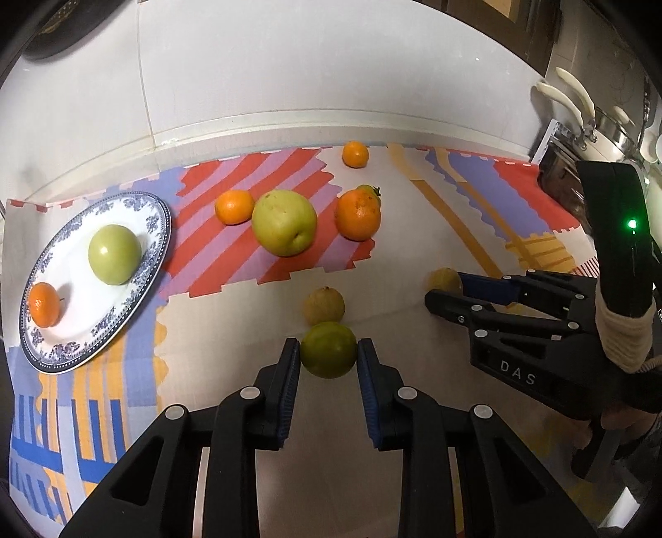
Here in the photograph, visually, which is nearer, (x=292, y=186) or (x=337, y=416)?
(x=337, y=416)

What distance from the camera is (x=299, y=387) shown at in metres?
0.139

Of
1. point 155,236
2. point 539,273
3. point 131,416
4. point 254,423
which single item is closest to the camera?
point 254,423

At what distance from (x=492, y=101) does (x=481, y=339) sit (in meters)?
0.446

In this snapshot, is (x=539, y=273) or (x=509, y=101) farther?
(x=509, y=101)

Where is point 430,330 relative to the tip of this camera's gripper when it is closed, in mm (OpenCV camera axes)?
(74, 0, 39)

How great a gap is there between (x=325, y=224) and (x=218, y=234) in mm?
96

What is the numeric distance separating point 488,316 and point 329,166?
0.817 ft

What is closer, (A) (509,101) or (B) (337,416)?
(B) (337,416)

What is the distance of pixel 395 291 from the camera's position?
7.37 inches

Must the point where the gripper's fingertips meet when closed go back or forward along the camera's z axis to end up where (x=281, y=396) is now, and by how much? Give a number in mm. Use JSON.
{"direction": "back", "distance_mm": 51}

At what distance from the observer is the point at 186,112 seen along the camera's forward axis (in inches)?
8.44

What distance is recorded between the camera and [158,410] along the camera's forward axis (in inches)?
4.57

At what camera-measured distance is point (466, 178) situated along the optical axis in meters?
0.326

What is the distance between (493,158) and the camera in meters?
0.374

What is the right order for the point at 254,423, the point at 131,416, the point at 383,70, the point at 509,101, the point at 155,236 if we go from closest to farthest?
the point at 254,423
the point at 131,416
the point at 155,236
the point at 383,70
the point at 509,101

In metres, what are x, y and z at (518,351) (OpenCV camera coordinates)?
(0.082, 0.030, 0.084)

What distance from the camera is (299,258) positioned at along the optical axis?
198 mm

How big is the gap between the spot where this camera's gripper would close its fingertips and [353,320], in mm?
43

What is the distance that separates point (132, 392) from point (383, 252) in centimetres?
22.1

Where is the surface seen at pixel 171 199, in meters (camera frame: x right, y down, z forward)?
(-0.173, -0.091, 0.233)

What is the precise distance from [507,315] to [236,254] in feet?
0.634

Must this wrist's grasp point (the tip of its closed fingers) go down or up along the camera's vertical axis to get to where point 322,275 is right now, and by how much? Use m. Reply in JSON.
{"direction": "up", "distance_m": 0.040}

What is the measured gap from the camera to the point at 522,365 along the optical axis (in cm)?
7.8

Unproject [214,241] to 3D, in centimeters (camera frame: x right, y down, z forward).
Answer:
(-9.7, -3.4, 20.0)

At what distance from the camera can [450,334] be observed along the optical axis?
169 mm

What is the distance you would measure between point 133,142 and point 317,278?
29.1cm
